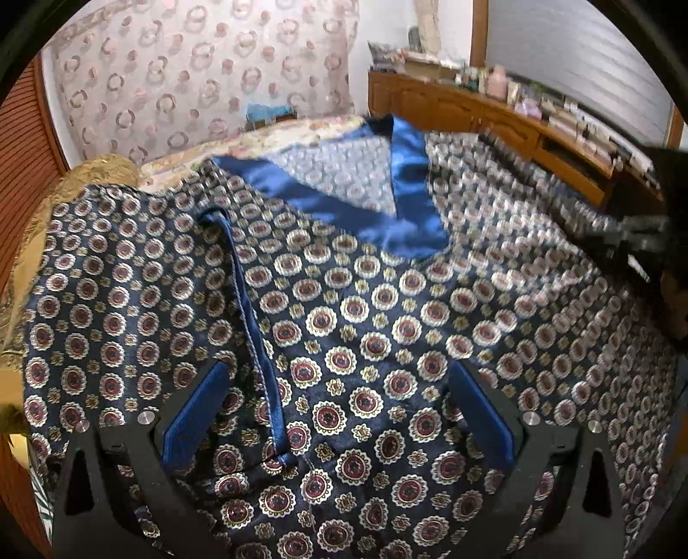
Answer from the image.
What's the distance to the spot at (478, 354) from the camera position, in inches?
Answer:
4.9 inches.
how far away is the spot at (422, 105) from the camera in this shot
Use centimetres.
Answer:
138.6 centimetres.
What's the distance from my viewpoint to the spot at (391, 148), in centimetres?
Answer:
24.5 centimetres.
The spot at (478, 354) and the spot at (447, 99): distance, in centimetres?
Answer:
167.7 centimetres.
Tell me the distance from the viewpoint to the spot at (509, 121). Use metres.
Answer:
0.928 metres.
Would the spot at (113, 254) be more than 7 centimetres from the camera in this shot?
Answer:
Yes.
